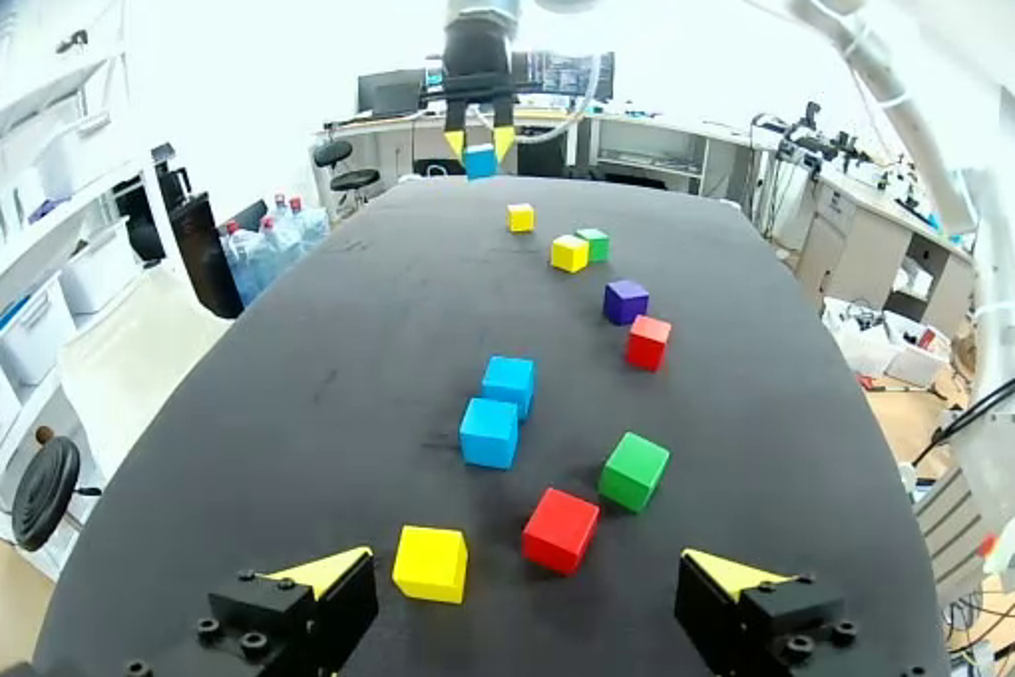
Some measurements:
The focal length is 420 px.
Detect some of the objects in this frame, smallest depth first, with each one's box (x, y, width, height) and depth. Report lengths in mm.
yellow cube: [392, 526, 76, 77], 188 mm
red cube: [523, 488, 76, 87], 205 mm
green cube: [599, 432, 72, 82], 227 mm
red cube: [625, 315, 46, 57], 320 mm
purple cube: [603, 281, 46, 44], 361 mm
yellow cube: [551, 235, 38, 38], 437 mm
green cube: [575, 229, 34, 34], 455 mm
yellow cube: [508, 203, 27, 30], 526 mm
plastic water bottle: [223, 219, 38, 88], 1542 mm
plastic water bottle: [291, 197, 37, 54], 1715 mm
black office chair: [312, 139, 68, 70], 2084 mm
computer monitor: [356, 70, 70, 47], 2371 mm

